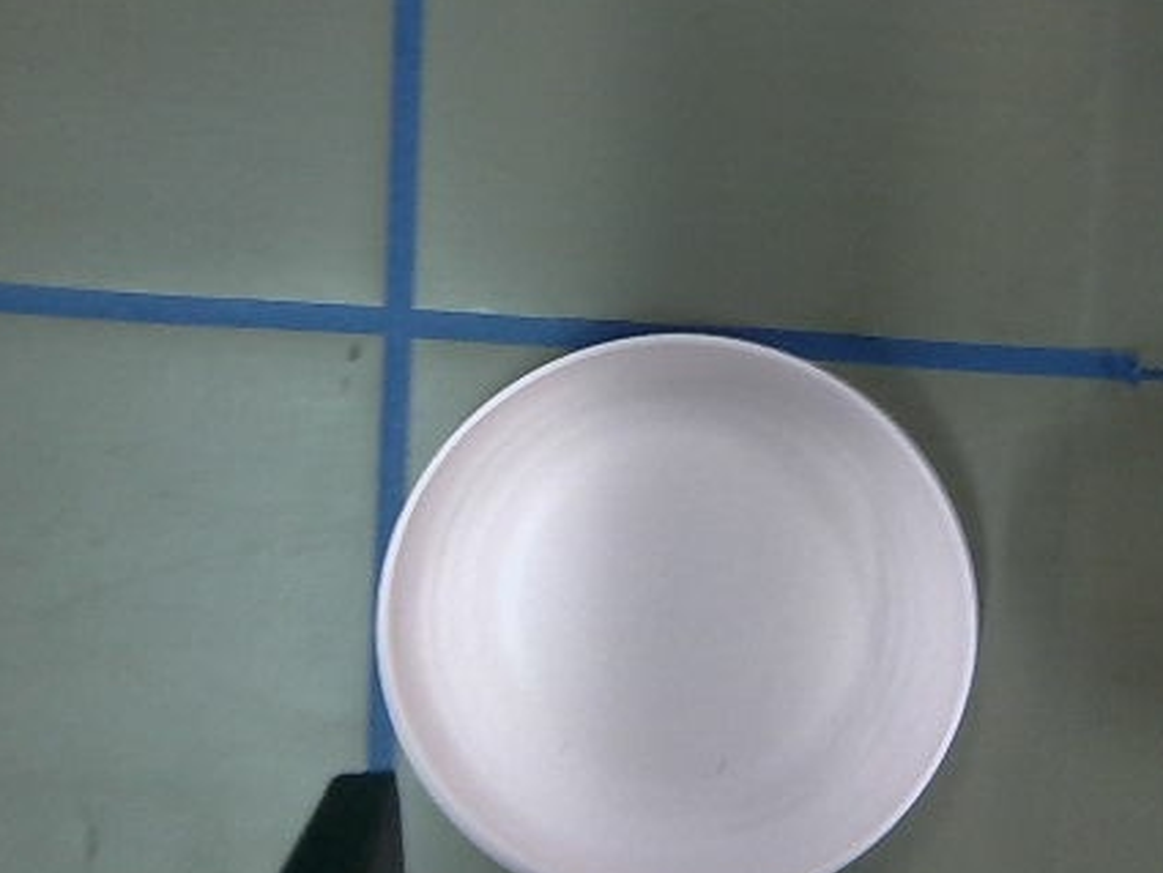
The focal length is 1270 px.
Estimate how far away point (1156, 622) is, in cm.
45.8
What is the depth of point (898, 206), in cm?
44.1
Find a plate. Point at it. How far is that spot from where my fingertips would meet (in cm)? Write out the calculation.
Where the fingertips would meet: pixel (778, 795), depth ≈ 16.0 cm
Plate: pixel (677, 608), depth ≈ 44.7 cm
Forward = object depth - fingertip depth = 44.7 - 16.0 = 28.7 cm
Right of the fingertips ≈ -1.5 cm
Down from the fingertips ≈ 3.9 cm
Straight-line distance = sqrt(forward^2 + right^2 + down^2) = sqrt(28.7^2 + (-1.5)^2 + 3.9^2) = 29.0 cm
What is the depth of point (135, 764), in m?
0.45
